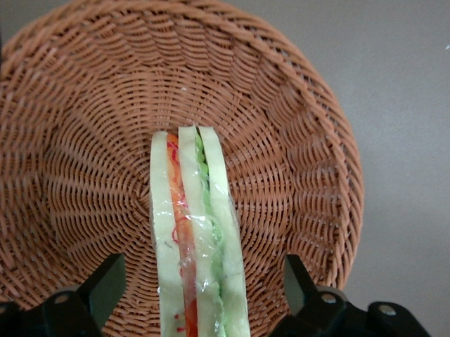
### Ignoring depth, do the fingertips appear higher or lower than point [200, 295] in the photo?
higher

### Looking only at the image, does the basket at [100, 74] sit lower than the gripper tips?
no

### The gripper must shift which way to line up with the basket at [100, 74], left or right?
left

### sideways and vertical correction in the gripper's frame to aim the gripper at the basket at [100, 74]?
left by 0.087 m and up by 0.120 m

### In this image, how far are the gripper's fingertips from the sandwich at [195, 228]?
~0.023 m

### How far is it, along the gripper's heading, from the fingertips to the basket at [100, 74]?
~0.071 m

